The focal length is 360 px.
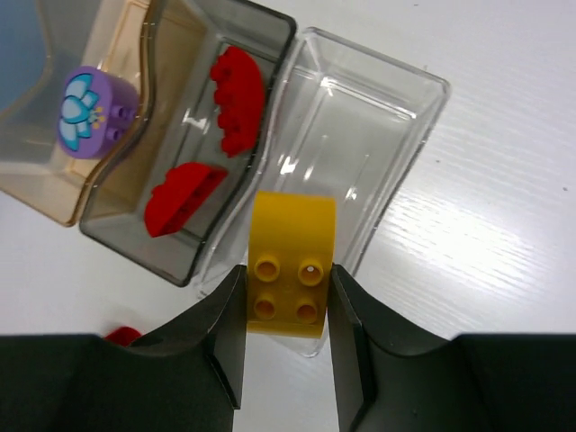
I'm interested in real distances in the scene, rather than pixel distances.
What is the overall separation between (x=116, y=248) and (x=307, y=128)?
145 mm

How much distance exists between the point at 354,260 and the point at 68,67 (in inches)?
9.84

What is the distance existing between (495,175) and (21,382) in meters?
0.252

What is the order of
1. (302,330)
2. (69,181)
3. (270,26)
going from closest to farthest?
(302,330) → (270,26) → (69,181)

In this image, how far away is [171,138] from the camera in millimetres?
265

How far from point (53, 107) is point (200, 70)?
11.1 cm

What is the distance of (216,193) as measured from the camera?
0.262 meters

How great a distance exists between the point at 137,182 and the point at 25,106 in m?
0.085

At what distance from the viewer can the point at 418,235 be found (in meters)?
0.238

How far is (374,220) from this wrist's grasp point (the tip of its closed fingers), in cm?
11.3

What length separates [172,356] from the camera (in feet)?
0.161

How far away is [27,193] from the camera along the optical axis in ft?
0.746

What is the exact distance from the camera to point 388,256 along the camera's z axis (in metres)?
0.244

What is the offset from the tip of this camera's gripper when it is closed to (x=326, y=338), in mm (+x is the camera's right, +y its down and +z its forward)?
(26, 65, 109)

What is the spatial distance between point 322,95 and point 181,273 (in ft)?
0.487

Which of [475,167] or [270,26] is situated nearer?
[270,26]

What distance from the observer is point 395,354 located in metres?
0.050

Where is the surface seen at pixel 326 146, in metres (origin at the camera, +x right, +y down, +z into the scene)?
(0.022, -0.051, 0.245)

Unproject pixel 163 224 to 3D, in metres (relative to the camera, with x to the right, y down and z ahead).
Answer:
(-0.088, 0.003, 0.237)

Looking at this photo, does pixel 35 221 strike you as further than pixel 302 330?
Yes

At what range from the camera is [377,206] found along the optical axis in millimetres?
242

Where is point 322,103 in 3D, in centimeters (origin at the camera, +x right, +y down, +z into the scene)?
(1.9, -8.0, 24.2)

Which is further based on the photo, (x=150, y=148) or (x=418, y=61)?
(x=150, y=148)

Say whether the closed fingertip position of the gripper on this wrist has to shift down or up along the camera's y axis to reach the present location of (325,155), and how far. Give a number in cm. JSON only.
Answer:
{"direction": "up", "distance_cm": 6.7}

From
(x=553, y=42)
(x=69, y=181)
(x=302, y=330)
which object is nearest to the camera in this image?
(x=302, y=330)

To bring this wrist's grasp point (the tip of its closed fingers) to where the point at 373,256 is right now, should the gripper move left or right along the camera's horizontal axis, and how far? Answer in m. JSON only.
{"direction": "right", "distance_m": 0.057}

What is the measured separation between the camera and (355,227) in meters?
0.246
